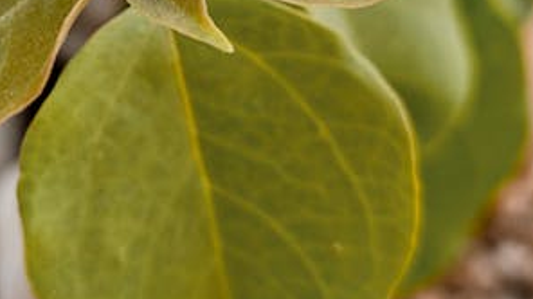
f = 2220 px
Input: What's the depth to the green leaf at (218, 200)? Roughly is fine.
Output: Roughly 30 centimeters from the viewpoint.
Input: What's the distance from my viewpoint to the surface at (326, 80)? Roughly is fine.
Output: It's 29 centimeters away.
Input: For this photo, is the surface at (67, 99) or the surface at (469, 152) closer to the camera?
Output: It's the surface at (67, 99).
Input: How far into the scene is the surface at (373, 209), counting from the camera? Roughly is fine.
Output: Around 29 centimeters.
